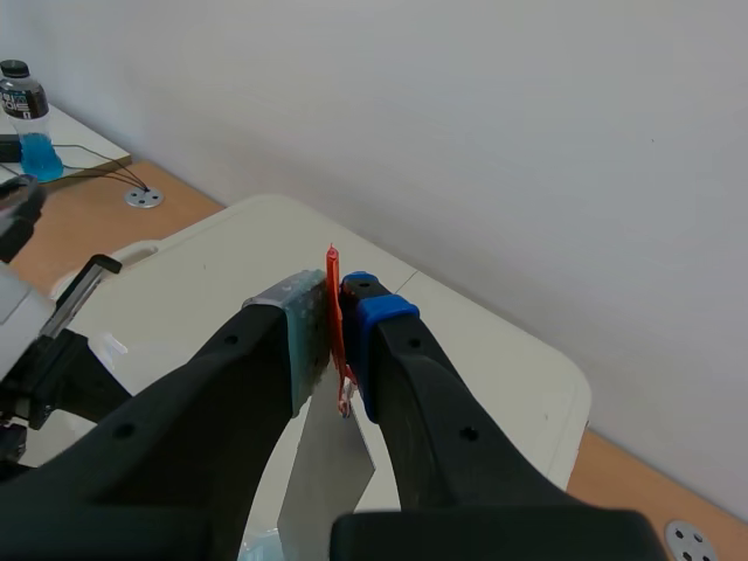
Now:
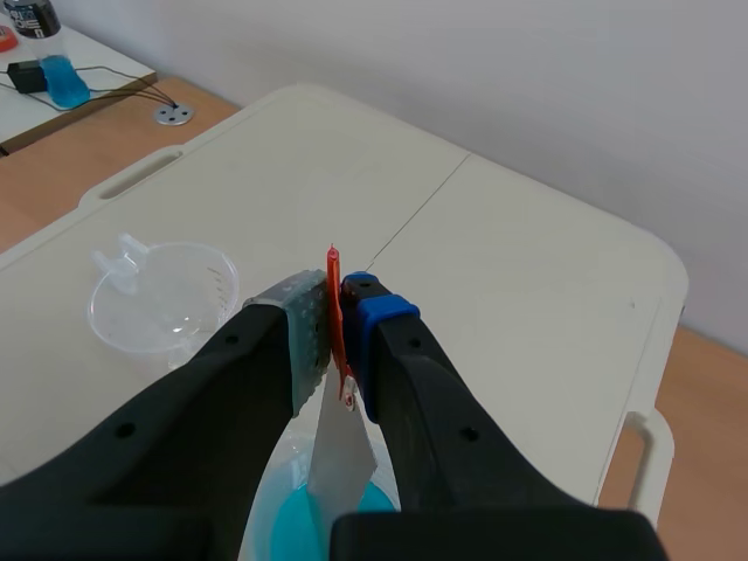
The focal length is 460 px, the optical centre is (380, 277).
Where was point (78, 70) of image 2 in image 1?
[55, 147]
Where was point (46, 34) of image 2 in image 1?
[33, 116]
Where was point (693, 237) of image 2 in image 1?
[601, 354]
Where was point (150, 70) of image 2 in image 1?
[125, 153]
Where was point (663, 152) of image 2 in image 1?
[575, 282]
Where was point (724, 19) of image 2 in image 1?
[615, 190]
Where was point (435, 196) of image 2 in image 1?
hidden
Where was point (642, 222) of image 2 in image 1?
[560, 337]
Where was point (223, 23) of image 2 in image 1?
[205, 126]
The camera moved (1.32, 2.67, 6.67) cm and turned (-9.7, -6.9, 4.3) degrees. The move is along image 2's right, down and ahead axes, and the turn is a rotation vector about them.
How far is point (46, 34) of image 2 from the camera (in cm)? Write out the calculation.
Same point in image 1: (33, 116)
Lens distortion: too large to triangulate
Depth by eye ~ 79.6 cm
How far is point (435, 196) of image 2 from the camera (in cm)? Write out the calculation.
Same point in image 1: hidden, so can't triangulate
Depth by eye ~ 50.6 cm
